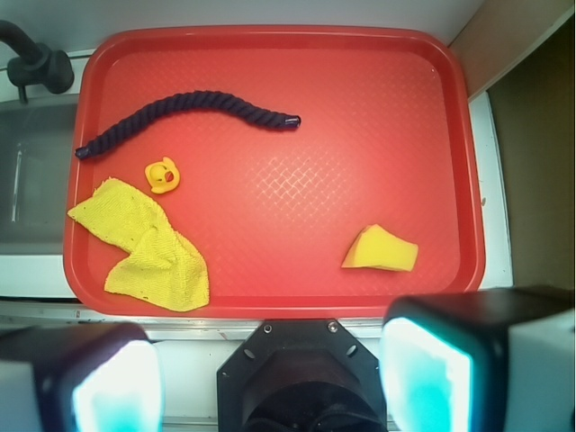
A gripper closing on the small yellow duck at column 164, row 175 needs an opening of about 3.2 cm.
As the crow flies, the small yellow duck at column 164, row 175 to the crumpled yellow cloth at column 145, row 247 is 7.5 cm.
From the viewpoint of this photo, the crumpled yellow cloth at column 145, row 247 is 27.1 cm away.
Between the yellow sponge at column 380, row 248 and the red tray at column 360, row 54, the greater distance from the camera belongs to the red tray.
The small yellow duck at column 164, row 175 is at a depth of 29.8 cm.
